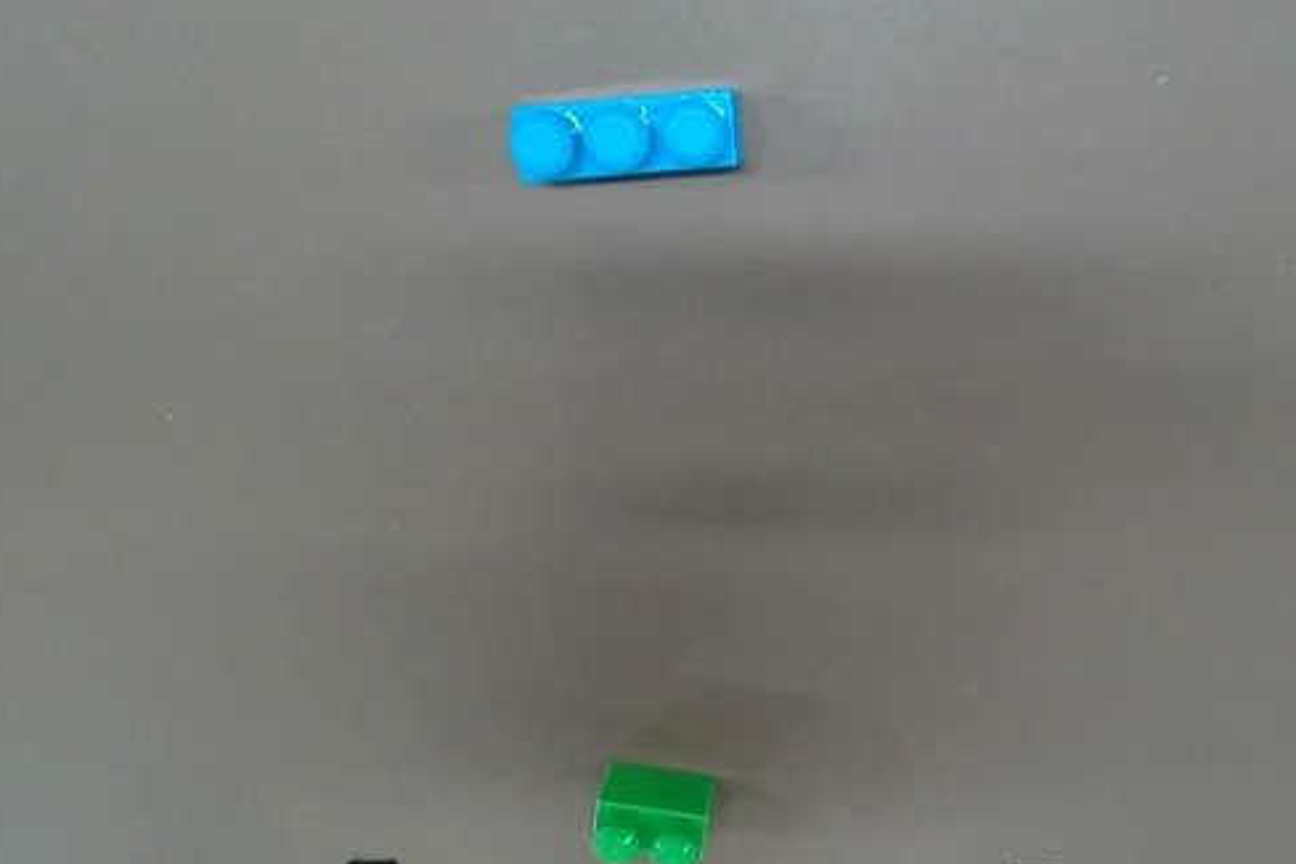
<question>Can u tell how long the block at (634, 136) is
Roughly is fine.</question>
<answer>4 inches</answer>
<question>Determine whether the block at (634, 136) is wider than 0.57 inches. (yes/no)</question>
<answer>Yes</answer>
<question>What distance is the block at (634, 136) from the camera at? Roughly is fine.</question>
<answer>17 inches</answer>
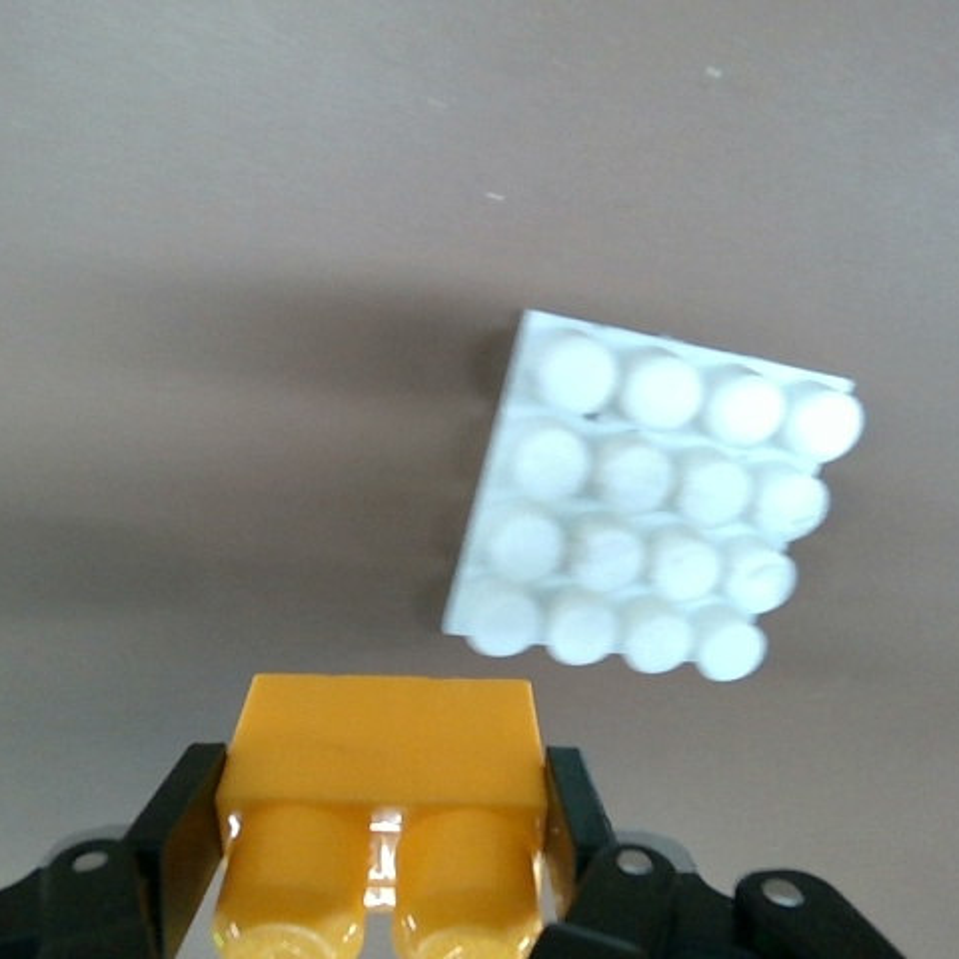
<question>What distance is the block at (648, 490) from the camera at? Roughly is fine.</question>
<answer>11 inches</answer>
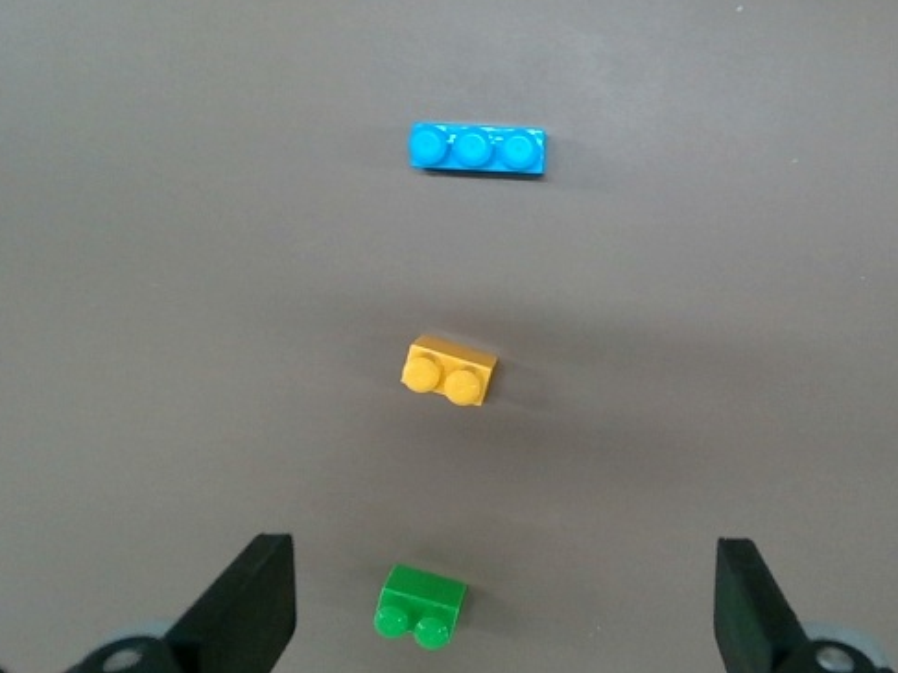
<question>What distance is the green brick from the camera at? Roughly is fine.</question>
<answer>22 inches</answer>
